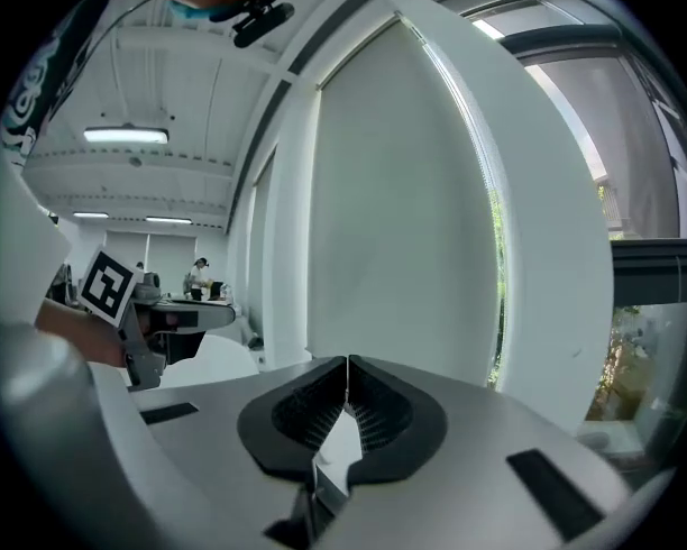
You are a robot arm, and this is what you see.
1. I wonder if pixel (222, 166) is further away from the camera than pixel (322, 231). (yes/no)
Yes
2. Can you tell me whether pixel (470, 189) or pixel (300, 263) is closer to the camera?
Pixel (470, 189)
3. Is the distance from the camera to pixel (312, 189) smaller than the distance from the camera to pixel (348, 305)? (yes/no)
No
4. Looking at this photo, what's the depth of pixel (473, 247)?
11.9 inches
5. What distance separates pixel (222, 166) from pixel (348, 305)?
136.1 inches
